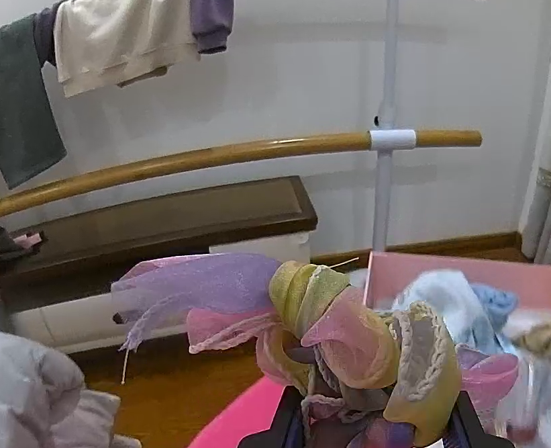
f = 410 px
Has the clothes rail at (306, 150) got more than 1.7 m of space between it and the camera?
Nope.
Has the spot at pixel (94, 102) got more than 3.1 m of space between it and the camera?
Nope.
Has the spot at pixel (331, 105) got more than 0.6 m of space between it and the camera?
Yep.
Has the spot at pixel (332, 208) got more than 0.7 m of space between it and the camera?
Yep.
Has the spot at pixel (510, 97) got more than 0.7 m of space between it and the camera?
Yep.
